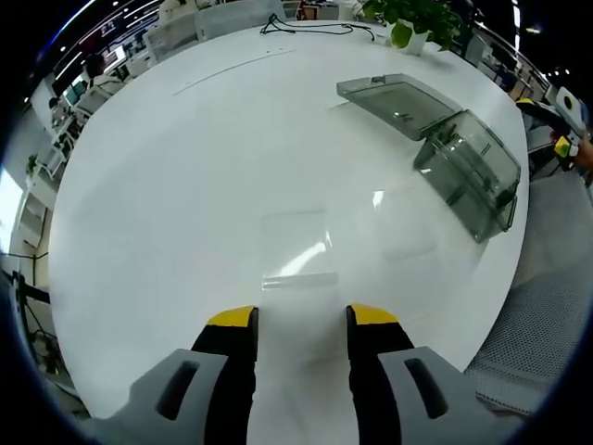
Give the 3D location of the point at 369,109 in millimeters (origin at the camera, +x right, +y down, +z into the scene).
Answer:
(72, -117, 172)

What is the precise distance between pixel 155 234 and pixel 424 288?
23.7 centimetres

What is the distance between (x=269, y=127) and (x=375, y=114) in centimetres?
11.5

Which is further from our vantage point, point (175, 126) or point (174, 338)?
point (175, 126)

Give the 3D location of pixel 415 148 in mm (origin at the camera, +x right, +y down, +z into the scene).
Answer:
(130, -82, 184)

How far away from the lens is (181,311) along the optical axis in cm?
11.9

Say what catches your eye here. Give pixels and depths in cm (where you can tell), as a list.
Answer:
- clear divider [294, 246]
- white worktop [168, 184]: 16.7 cm

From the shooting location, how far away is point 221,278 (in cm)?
13.1

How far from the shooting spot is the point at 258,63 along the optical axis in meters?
0.289

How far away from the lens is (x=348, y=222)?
0.486ft

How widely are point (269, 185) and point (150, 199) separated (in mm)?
132

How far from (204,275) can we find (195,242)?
29 millimetres

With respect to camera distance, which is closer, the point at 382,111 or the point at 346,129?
the point at 382,111

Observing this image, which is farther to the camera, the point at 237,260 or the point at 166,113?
the point at 166,113

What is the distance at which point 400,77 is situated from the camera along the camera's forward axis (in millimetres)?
216

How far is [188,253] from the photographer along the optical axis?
0.138m

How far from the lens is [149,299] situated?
0.120m

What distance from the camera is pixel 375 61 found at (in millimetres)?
306
